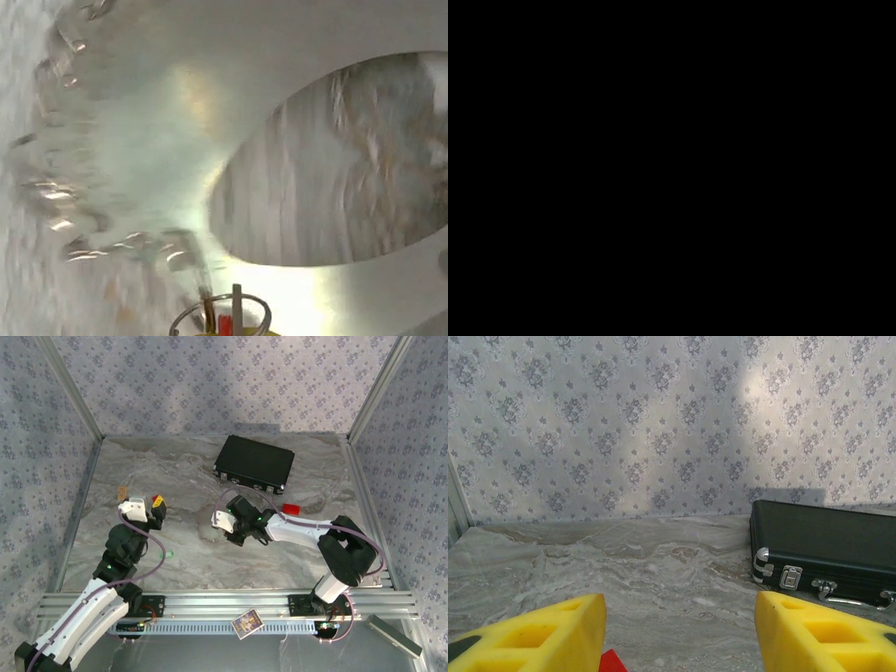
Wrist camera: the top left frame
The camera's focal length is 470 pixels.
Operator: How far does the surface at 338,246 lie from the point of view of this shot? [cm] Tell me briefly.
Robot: The surface at 338,246 has a depth from the camera of 14.4 cm.
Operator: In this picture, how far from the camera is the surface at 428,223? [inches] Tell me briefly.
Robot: The range from the camera to the surface at 428,223 is 5.8 in.
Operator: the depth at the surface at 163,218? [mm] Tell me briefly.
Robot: In camera coordinates, the surface at 163,218 has a depth of 136 mm.
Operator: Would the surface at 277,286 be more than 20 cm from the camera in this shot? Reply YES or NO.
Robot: NO
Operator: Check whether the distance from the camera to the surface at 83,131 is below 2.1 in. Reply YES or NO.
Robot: NO
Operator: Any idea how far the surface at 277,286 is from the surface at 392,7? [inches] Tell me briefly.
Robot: The distance from the surface at 277,286 to the surface at 392,7 is 3.8 in.
